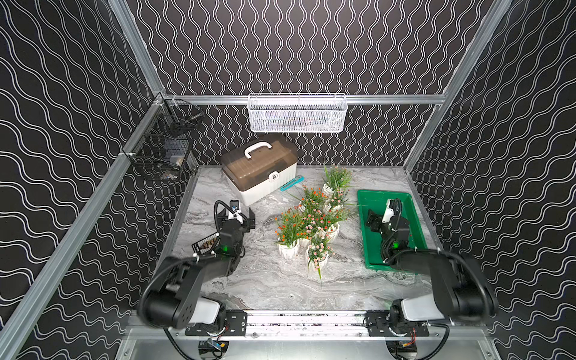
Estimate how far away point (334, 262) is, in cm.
89.7
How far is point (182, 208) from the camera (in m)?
1.116
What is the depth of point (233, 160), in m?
0.961
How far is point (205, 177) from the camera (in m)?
1.179
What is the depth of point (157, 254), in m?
0.936
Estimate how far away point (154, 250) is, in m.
0.925
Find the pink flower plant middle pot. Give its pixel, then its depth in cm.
(339, 197), 92.4 cm
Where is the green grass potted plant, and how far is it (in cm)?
(337, 176), 102.0 cm
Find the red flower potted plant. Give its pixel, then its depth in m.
(313, 197), 0.915 m
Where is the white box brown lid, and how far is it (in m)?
(252, 170), 0.922 m
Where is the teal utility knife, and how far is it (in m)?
(298, 179), 1.154 m
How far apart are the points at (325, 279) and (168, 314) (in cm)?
57.5
